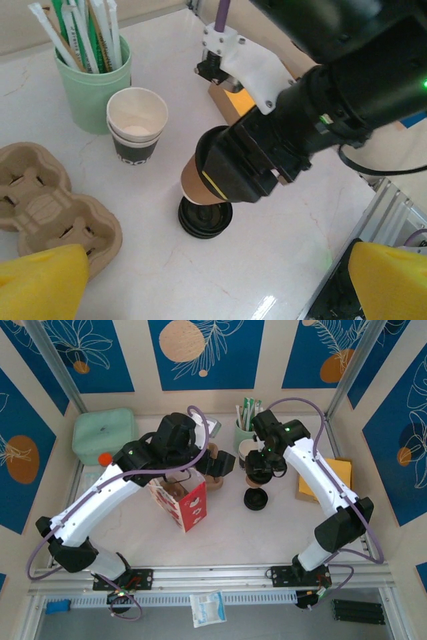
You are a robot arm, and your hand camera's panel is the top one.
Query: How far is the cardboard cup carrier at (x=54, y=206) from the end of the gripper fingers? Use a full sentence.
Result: From the end effector fingertips to the cardboard cup carrier at (x=54, y=206) it is 0.327 m.
